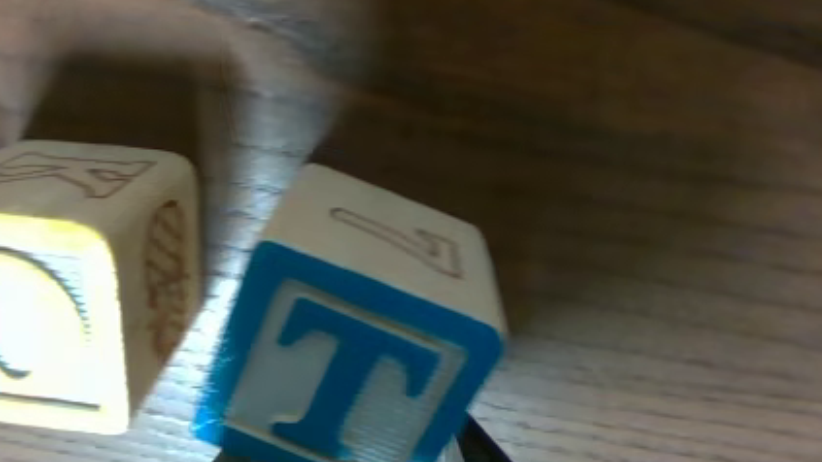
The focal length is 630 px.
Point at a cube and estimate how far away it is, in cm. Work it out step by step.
Location: (364, 334)
Edges: (239, 295), (481, 385)
Size in pixels = sqrt((481 - 239)^2 + (385 - 295)^2) = 258 px
Physical size ≈ 2.9 cm
Distance = focal length * physical size / size in pixels = 630 * 2.9 / 258 = 7.1 cm
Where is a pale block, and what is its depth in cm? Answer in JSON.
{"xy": [39, 245], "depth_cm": 7.1}
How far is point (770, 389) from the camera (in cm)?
10.0
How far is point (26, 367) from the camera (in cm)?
7.8
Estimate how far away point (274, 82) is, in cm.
9.1
